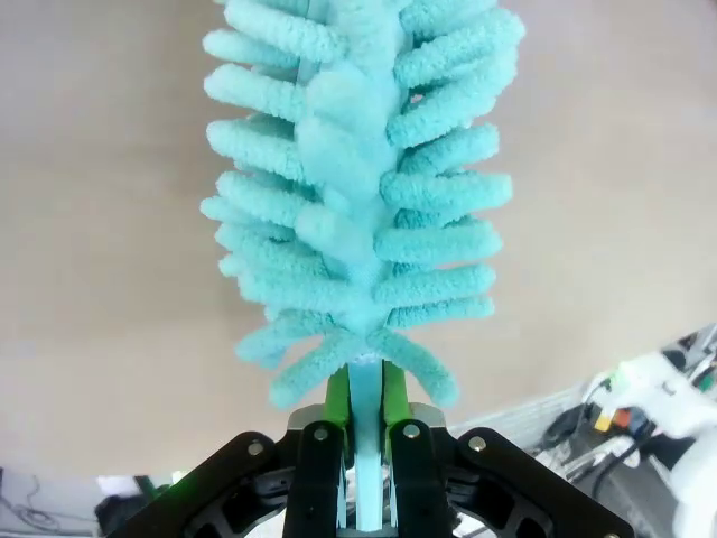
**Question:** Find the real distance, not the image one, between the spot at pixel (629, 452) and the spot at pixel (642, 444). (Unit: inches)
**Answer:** My estimate is 1.9 inches.

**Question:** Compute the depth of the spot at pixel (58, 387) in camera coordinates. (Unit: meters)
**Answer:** Maybe 0.171 meters.

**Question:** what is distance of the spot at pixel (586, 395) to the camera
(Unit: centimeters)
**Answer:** Somewhere near 80.9 centimeters.

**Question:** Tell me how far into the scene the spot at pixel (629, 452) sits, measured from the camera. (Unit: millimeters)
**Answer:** Somewhere near 730 millimeters.

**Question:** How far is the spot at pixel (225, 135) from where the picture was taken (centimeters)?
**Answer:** Approximately 8.7 centimeters.

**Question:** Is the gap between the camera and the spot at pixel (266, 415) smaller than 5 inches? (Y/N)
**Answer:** N.

